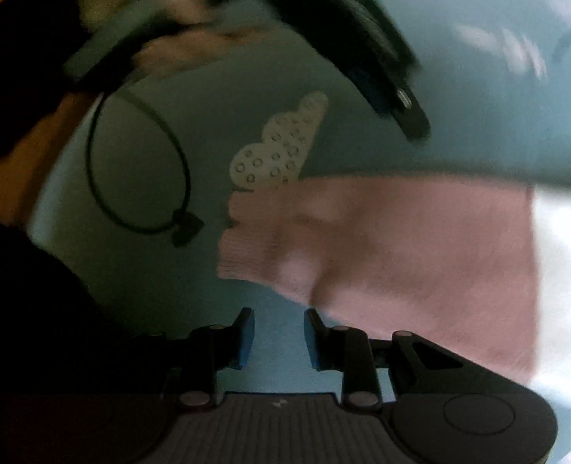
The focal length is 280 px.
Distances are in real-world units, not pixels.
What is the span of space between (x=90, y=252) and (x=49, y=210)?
0.18 meters

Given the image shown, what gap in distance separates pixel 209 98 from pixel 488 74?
0.29m

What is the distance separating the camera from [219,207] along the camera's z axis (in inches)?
9.29

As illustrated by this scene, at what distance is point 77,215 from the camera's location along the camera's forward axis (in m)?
0.32

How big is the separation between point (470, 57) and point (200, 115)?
0.29 metres

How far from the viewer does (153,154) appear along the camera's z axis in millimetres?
293

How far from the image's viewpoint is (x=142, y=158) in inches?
11.78

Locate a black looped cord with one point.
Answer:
(137, 170)

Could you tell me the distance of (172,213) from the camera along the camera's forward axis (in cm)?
25.5

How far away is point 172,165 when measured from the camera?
27.4 cm

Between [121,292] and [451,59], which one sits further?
[121,292]

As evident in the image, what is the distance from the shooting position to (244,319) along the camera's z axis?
11.2 centimetres

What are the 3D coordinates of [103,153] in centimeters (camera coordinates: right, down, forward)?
(-26.3, -11.8, 34.1)

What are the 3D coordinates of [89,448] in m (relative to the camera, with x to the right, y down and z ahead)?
(-0.037, 0.039, 0.031)

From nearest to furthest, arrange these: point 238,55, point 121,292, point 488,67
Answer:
point 488,67, point 121,292, point 238,55

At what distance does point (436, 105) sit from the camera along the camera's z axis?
19.9cm

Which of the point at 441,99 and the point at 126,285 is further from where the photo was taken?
the point at 126,285
